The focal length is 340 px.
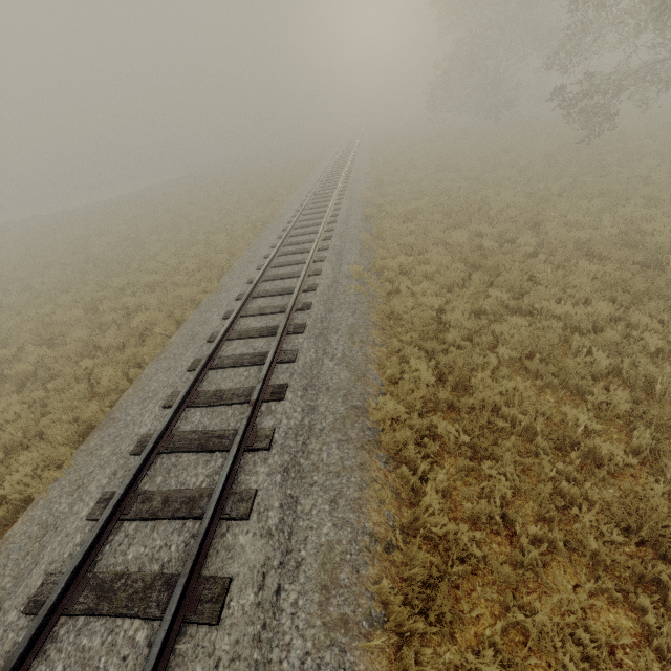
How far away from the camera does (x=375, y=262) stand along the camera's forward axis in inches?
427

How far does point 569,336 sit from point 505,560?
16.1 feet

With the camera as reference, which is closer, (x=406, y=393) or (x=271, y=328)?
(x=406, y=393)

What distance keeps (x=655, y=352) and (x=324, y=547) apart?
22.7 ft

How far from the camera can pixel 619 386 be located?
598 cm

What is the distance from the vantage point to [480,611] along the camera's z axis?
3801 millimetres

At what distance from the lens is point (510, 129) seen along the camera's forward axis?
29516 millimetres

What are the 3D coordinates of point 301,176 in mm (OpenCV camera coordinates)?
(-2948, -13744, 29031)

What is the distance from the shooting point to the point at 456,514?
4.70 m

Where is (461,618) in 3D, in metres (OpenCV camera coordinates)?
(1.41, 3.15, 3.74)

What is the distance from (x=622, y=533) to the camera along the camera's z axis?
418 cm

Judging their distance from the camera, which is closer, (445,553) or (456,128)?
(445,553)

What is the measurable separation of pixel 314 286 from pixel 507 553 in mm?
7513

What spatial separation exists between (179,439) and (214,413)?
718mm

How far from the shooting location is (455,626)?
3645 millimetres

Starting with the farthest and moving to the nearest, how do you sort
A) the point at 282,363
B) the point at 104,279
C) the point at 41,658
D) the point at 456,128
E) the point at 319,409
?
1. the point at 456,128
2. the point at 104,279
3. the point at 282,363
4. the point at 319,409
5. the point at 41,658

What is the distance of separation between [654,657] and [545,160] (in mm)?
22109

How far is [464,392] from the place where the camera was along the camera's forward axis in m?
6.49

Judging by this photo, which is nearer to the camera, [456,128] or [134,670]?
[134,670]

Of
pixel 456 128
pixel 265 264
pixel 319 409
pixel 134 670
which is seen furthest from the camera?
pixel 456 128

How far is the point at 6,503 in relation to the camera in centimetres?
625

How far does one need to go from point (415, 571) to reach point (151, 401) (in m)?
5.92

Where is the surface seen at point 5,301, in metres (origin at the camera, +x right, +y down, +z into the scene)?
(-14.42, -1.49, 14.67)
